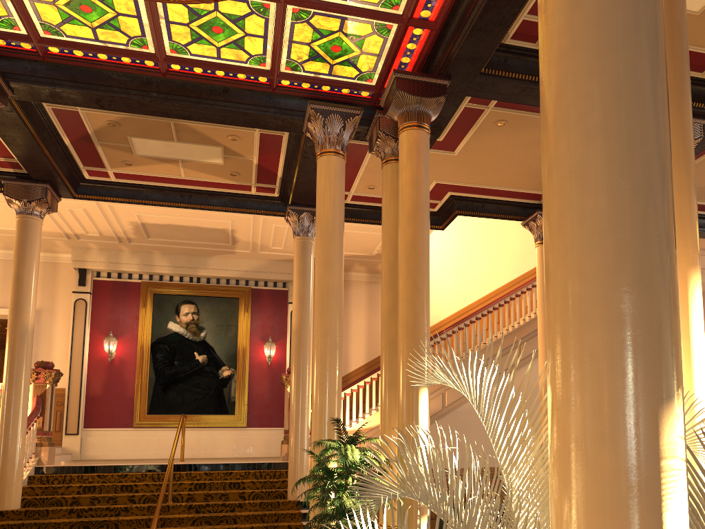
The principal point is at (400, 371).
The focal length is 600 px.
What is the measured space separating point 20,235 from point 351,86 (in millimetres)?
5717

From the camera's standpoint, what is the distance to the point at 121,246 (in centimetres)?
1358

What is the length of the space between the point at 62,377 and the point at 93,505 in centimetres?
581

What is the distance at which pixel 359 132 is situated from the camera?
7835 millimetres

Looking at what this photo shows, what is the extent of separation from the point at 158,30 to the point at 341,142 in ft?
7.34

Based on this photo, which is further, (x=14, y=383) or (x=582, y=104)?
(x=14, y=383)

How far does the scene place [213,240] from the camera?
13.2 metres

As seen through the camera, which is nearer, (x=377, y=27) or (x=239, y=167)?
(x=377, y=27)

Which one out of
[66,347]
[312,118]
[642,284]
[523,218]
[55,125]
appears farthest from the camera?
[66,347]

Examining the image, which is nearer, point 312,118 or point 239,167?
point 312,118

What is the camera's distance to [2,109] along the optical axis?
7210mm

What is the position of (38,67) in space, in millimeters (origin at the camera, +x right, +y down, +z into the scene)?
(-4092, -3399, 6709)

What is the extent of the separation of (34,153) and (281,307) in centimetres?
717

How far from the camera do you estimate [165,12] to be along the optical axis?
6.02 metres

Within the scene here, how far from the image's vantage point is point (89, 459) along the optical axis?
44.3 feet

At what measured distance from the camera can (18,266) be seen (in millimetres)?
9121

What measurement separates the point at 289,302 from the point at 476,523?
13.5 meters

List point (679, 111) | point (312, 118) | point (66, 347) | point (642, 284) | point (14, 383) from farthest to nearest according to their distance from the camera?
point (66, 347)
point (14, 383)
point (312, 118)
point (679, 111)
point (642, 284)

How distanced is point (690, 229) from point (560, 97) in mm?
1259

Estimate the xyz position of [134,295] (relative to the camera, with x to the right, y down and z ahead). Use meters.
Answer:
(-6.29, -1.78, 14.15)

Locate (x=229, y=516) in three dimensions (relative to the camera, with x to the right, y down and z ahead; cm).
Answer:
(-257, 223, 917)

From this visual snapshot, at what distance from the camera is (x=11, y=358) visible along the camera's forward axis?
8.96 meters

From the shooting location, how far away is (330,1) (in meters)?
5.88
